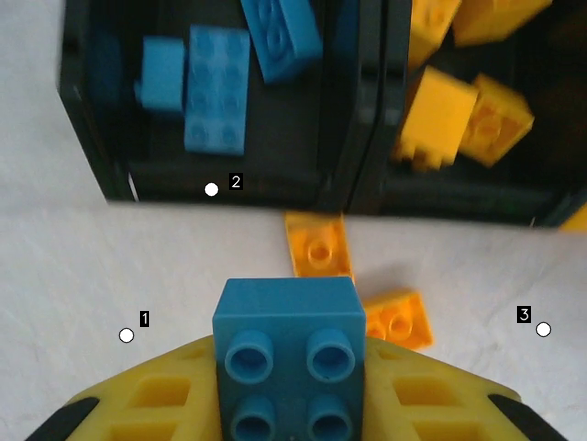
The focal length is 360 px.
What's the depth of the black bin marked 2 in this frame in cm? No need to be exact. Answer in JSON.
{"answer_cm": 18}
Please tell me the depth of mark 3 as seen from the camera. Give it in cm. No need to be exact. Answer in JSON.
{"answer_cm": 23}
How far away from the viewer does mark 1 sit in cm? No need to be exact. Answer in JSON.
{"answer_cm": 21}
